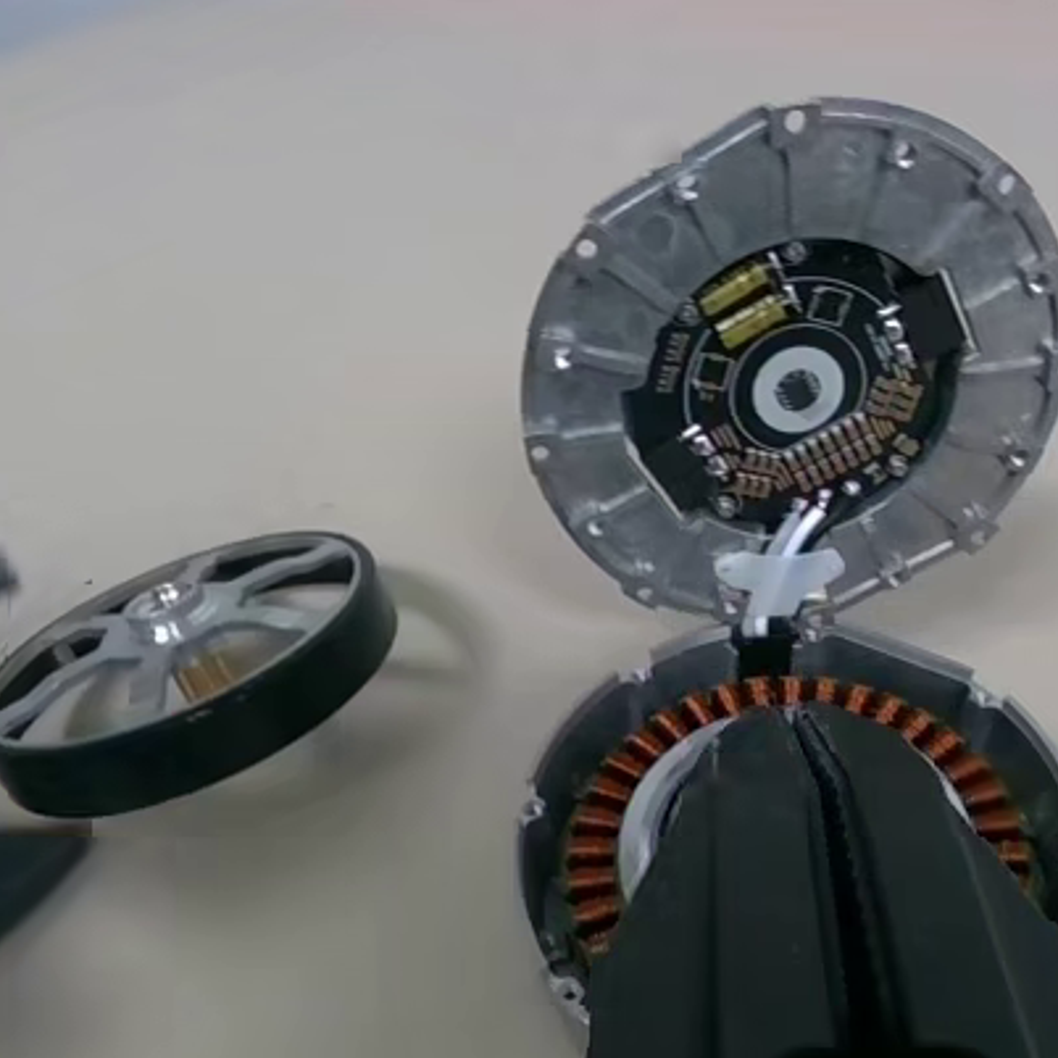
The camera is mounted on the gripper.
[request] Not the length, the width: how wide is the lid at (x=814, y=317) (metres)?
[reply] That'd be about 0.089 m.
